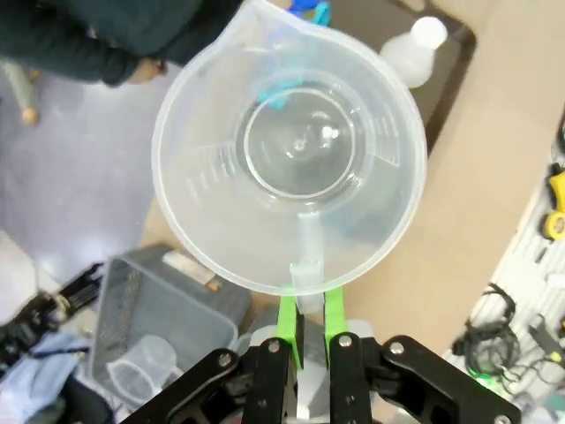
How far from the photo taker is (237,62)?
0.362 ft

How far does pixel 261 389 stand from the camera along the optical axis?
8.6 cm

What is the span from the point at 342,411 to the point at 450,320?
0.525 meters

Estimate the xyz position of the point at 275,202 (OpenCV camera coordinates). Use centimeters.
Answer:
(-0.5, -0.9, 19.3)

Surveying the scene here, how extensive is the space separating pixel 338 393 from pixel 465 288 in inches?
20.01

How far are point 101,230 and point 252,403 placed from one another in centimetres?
184.6

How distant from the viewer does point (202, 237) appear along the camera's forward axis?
12.5 centimetres

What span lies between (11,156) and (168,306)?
6.994ft

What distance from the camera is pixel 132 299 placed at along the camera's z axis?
0.556m

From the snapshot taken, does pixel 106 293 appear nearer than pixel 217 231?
No

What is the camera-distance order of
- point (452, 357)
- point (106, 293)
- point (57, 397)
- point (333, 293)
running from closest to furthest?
point (333, 293) < point (106, 293) < point (452, 357) < point (57, 397)

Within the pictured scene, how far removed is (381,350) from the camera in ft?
0.326

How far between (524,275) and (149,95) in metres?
1.686

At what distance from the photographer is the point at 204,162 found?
143mm

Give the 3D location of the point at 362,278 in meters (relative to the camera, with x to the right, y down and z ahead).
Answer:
(0.127, 0.101, 0.510)

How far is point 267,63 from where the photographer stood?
0.125 meters

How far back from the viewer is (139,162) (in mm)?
1517

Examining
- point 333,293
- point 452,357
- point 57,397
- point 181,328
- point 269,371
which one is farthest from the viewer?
point 57,397

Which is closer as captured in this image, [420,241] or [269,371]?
[269,371]

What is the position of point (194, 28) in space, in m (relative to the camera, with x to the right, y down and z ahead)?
(-0.171, -0.357, 0.519)

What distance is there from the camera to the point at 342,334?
10.8 cm

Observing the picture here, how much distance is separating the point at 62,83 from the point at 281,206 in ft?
6.758

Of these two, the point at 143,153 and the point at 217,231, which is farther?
the point at 143,153
